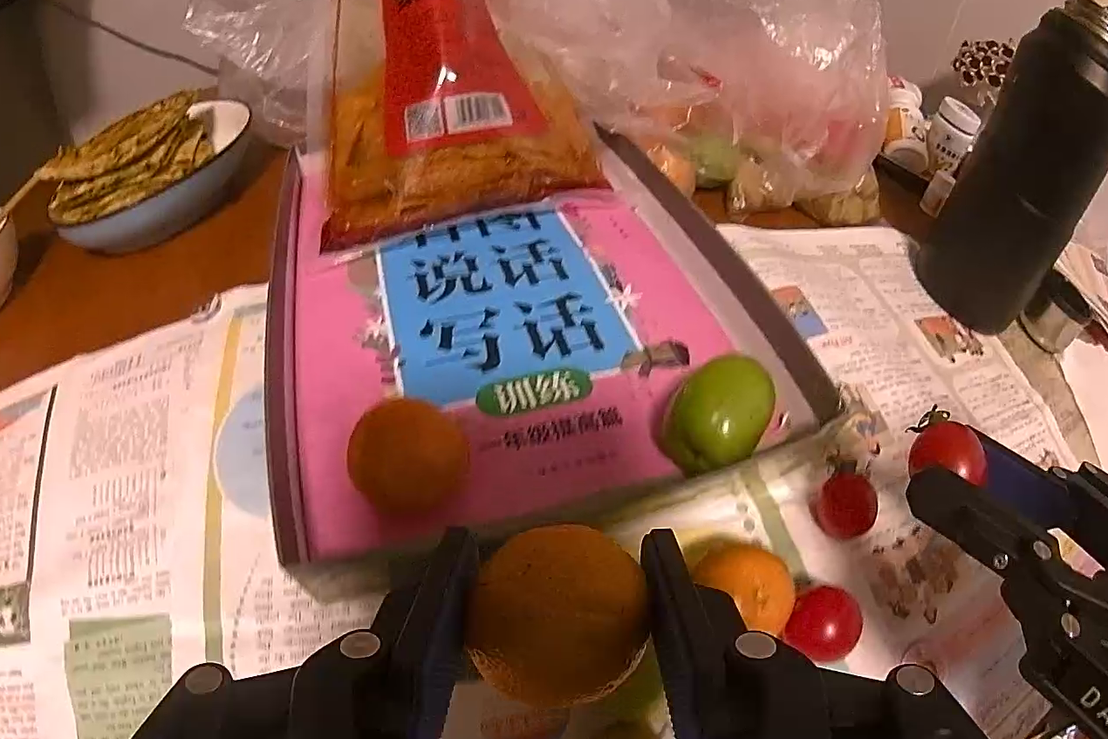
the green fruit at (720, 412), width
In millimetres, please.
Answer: 51 millimetres, roughly.
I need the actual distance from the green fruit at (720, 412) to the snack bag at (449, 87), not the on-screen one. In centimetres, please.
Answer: That's roughly 22.5 centimetres.
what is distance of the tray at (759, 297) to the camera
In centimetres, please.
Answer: It's roughly 25.2 centimetres from the lens.
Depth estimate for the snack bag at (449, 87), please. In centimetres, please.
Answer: 25.6 centimetres, roughly.
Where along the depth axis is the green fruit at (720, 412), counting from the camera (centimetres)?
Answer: Approximately 19.0 centimetres.
